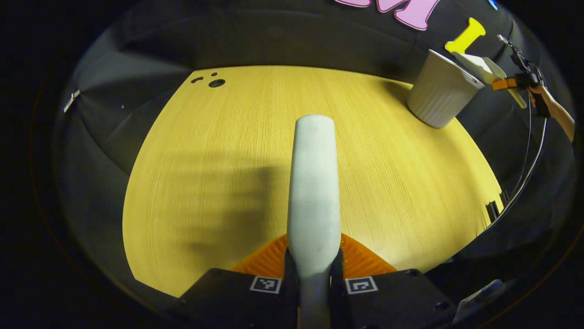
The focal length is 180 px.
Estimate the camera's range to pixel 424,201. (Unit: millimeters)
285 millimetres
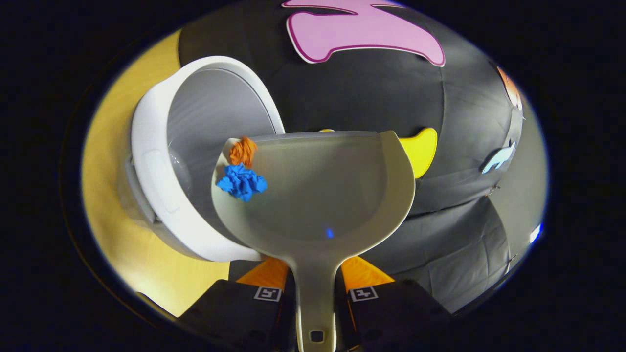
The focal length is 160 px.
Estimate the camera's range to the pale dustpan located at 322,195. (Unit: millimeters)
161 millimetres
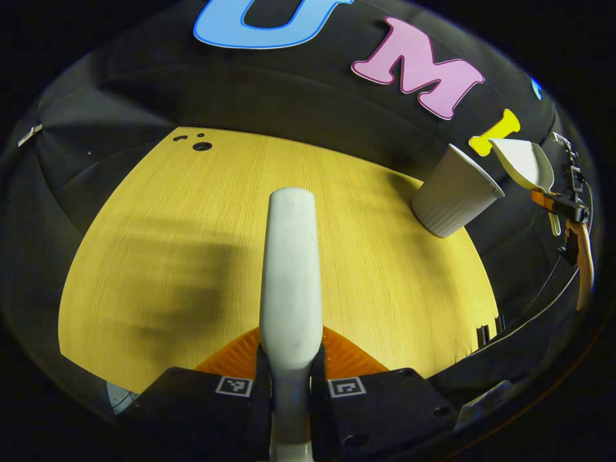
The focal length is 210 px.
Estimate the camera's range to the bench located at 167,269. (Unit: millimeters)
252 millimetres
